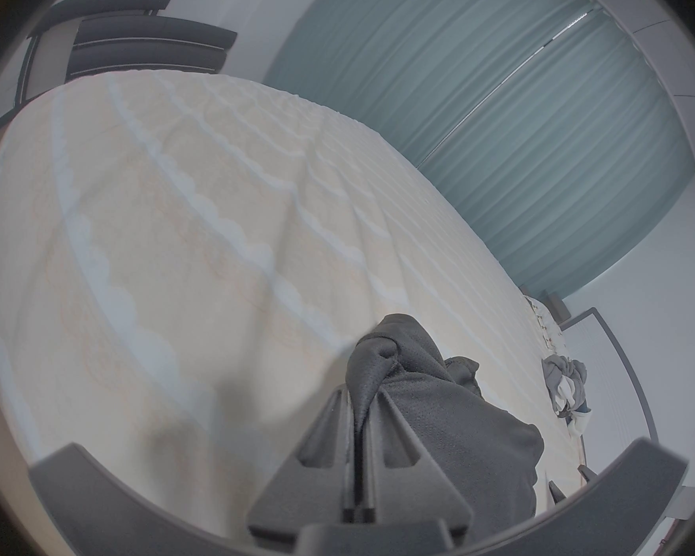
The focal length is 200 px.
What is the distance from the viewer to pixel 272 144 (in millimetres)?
213

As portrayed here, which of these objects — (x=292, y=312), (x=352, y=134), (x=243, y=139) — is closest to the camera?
(x=292, y=312)

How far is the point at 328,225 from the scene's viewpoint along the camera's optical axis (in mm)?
186

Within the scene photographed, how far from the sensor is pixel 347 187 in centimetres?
26.5

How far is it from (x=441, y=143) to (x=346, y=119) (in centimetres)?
85.9

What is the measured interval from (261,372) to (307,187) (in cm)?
18.0

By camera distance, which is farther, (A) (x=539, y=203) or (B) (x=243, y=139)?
(A) (x=539, y=203)

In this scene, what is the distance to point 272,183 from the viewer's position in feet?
0.561

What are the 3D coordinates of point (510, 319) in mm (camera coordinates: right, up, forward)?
(458, -117, 473)

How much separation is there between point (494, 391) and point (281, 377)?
0.903 ft

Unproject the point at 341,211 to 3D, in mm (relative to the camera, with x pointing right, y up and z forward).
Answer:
(-6, 72, 215)

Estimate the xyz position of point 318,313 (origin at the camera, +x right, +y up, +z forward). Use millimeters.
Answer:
(-19, -22, 128)

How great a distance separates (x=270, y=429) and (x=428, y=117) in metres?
1.688

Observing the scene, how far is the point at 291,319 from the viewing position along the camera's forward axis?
0.114m

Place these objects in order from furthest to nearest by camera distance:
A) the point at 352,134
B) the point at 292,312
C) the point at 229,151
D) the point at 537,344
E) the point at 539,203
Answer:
the point at 539,203
the point at 537,344
the point at 352,134
the point at 229,151
the point at 292,312

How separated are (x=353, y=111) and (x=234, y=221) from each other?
1705 mm

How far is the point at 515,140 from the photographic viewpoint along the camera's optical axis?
96.0 centimetres

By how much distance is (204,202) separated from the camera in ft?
0.385

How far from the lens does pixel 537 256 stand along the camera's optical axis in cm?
125.1

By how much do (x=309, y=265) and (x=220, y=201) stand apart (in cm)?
7.8

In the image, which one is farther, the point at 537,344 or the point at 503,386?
the point at 537,344

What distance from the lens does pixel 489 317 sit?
35.0 centimetres
